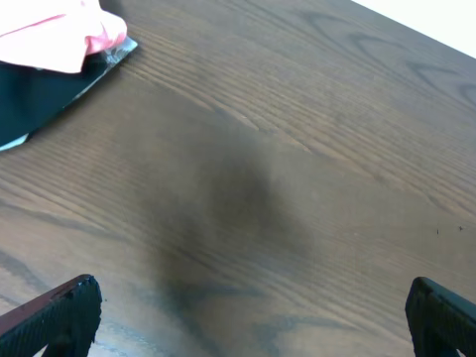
whats the distance gripper tips -> the pink fabric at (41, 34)
Use centimeters. Answer: Roughly 30 centimetres.
